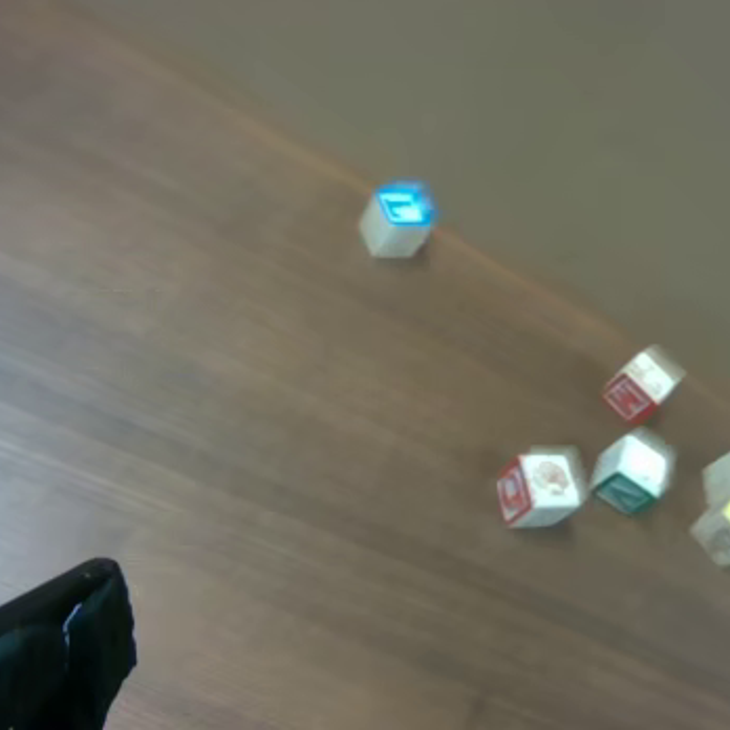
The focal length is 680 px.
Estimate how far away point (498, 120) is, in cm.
42.0
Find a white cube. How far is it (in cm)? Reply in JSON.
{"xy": [540, 487], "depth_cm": 34.9}
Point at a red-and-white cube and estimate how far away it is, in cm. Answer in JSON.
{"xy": [638, 391], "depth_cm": 43.2}
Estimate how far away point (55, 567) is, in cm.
25.9
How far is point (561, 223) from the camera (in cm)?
46.0
